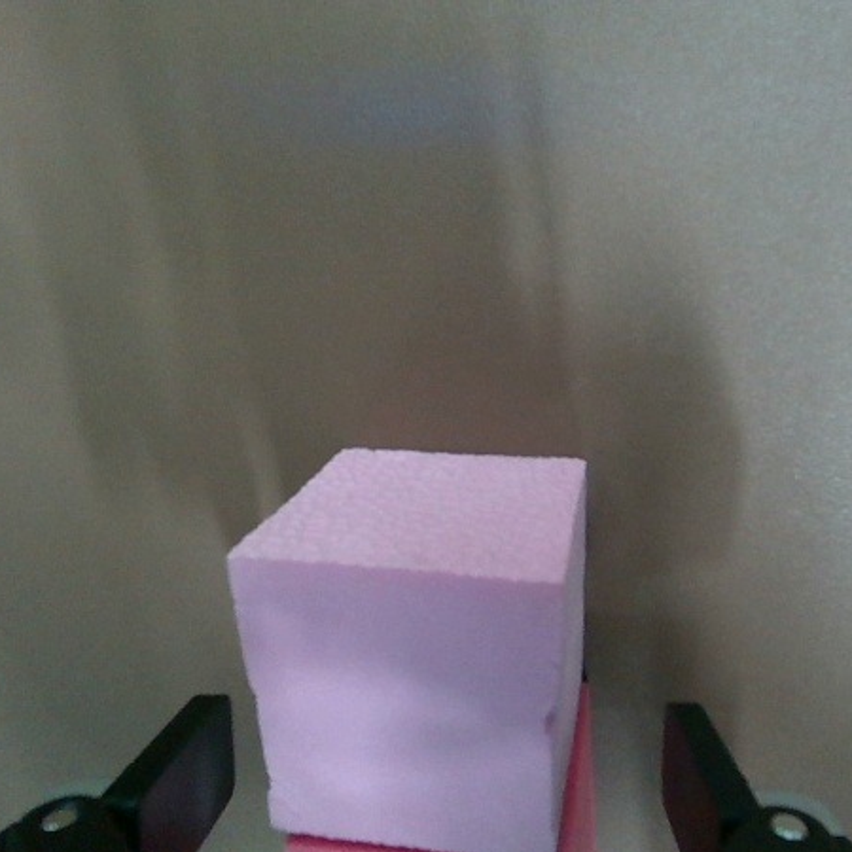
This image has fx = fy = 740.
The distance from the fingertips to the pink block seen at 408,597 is 5.8 cm.
